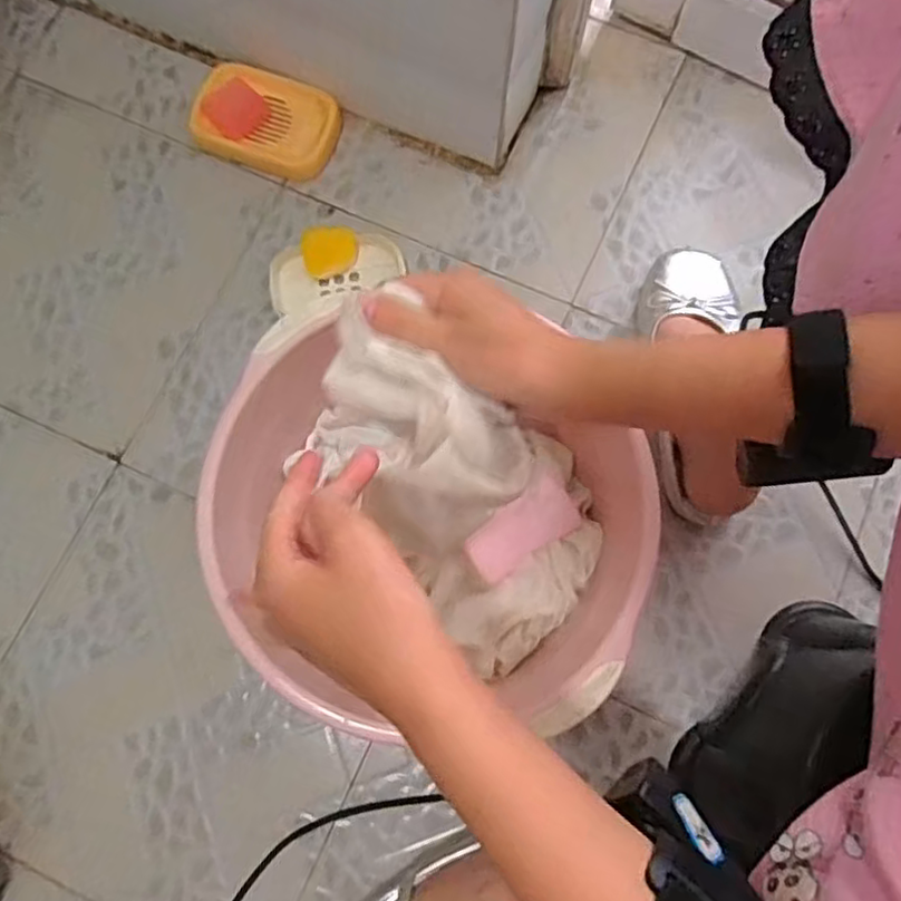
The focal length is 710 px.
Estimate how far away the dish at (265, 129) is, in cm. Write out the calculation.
Endpoints: (195, 98), (335, 150)
True size ≈ 14.1 cm
Size in pixels = √((335 - 195)² + (150 - 98)²) = 149 px
Distance from the camera = focal length · true size / size in pixels = 710 · 14.1 / 149 = 67.2 cm
